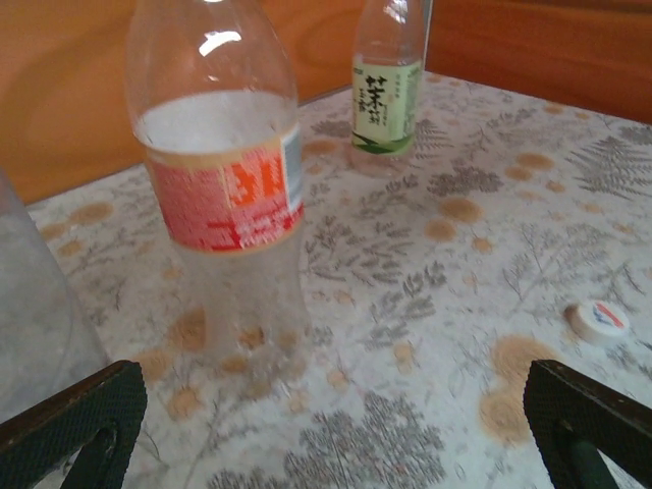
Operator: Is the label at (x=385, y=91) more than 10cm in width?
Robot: no
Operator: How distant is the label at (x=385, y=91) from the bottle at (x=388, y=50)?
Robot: ~3.5cm
